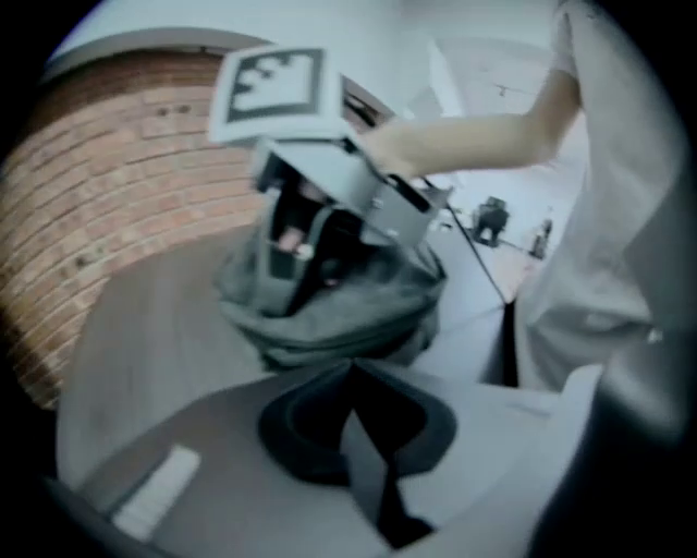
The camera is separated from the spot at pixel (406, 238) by 10.6 centimeters.
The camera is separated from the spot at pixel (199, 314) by 18.8 centimeters.
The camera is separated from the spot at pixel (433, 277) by 17.3 centimeters.
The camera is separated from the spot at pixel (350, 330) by 12.7 centimeters.
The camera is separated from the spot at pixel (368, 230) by 10.6 centimeters.
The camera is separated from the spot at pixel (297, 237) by 9.8 centimeters.
